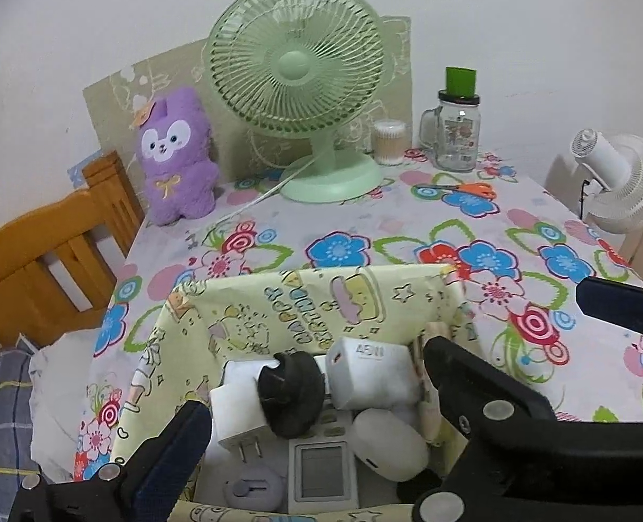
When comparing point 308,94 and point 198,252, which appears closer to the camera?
point 308,94

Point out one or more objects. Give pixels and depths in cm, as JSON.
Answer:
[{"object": "yellow fabric box", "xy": [286, 307], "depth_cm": 21.9}, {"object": "remote", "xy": [321, 475], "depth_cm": 16.7}, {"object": "black adapter", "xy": [289, 396], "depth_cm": 20.0}, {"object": "green fan", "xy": [297, 80], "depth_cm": 32.7}]

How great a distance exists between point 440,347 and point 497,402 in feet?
0.11

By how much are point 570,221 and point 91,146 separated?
2.720 ft

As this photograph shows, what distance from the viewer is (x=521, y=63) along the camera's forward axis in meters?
0.53

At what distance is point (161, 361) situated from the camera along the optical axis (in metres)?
0.18

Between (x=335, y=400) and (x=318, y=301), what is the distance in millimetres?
67

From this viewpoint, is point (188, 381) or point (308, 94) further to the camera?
point (308, 94)

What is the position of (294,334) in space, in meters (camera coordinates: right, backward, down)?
(-0.020, -0.233, 0.054)

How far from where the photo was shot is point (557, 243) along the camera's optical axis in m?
0.35

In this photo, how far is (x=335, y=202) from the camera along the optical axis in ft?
1.55

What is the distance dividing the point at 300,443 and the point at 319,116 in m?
0.35

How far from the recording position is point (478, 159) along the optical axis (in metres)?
0.57

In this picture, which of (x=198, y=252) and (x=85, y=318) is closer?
(x=198, y=252)

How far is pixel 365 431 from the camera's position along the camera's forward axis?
6.69 inches

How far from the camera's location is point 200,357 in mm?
224

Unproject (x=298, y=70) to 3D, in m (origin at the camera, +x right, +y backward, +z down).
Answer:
(-0.029, -0.316, -0.214)

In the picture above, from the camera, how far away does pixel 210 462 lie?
19.4cm
